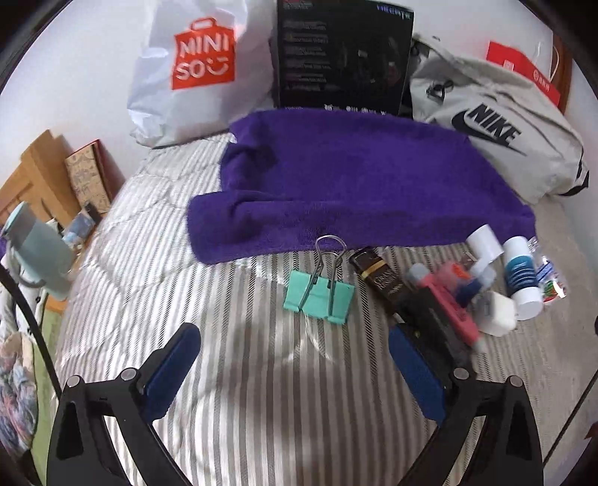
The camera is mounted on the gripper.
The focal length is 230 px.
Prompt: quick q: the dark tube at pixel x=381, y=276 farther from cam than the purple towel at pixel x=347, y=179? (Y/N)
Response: N.

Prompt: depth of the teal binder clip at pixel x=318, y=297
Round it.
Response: Its depth is about 14 cm.

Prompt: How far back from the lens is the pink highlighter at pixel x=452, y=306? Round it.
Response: Around 13 cm.

